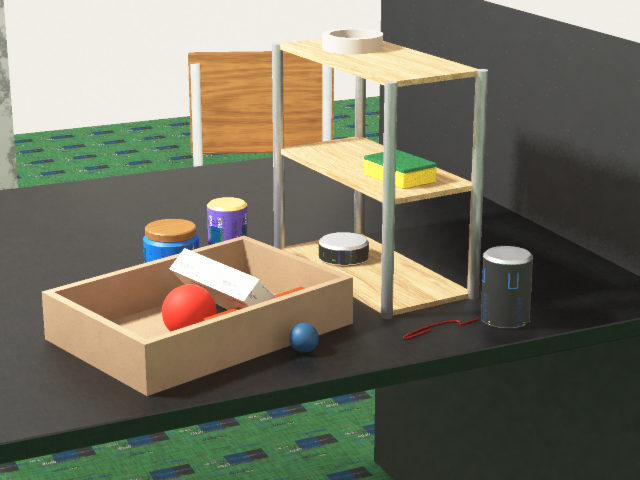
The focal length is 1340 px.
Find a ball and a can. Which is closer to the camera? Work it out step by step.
Ball: pixel (303, 337), depth ≈ 191.3 cm
Can: pixel (343, 249), depth ≈ 224.0 cm
Compare the depths: 191.3 < 224.0
Answer: ball
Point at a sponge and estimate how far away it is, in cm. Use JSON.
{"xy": [405, 169], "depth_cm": 204.9}
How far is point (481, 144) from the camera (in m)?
2.05
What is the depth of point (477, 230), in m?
2.10
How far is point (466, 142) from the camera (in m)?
2.69
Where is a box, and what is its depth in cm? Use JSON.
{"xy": [220, 281], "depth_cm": 197.3}
